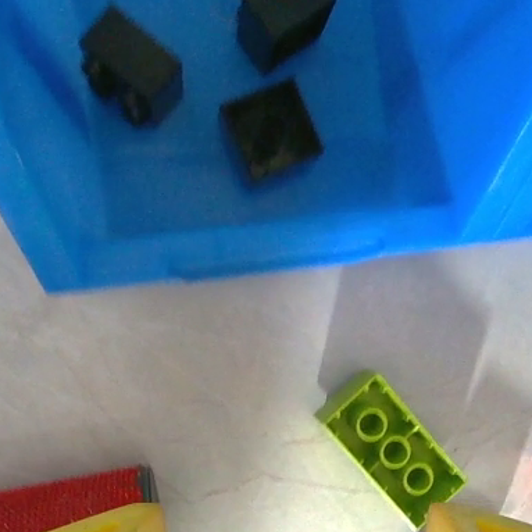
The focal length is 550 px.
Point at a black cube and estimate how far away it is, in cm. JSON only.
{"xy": [278, 22], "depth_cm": 20.1}
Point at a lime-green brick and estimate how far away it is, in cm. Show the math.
Pixel: (368, 418)
Edges: (364, 470), (420, 422)
Size in pixels = sqrt((420 - 364)^2 + (470 - 422)^2) = 74 px
Actual size ≈ 3.1 cm
Distance from the camera = focal length * actual size / size in pixels = 550 * 3.1 / 74 = 23.0 cm
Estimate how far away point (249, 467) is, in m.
0.24
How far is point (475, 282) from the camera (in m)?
0.26
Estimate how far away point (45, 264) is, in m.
0.16
